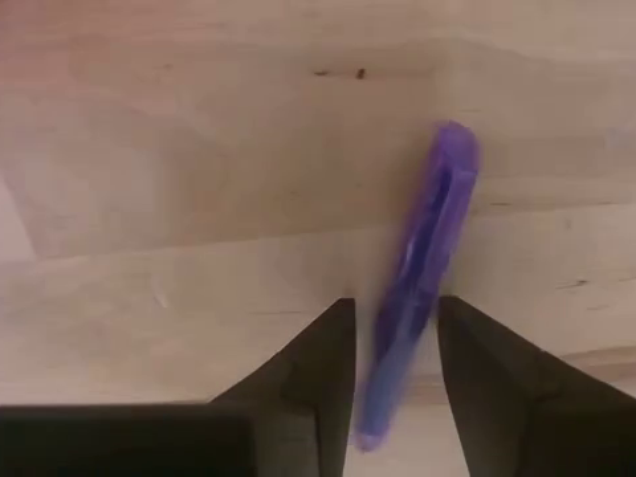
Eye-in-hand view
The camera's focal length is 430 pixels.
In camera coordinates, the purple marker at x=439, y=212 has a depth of 97 mm.
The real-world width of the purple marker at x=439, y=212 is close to 12 mm.
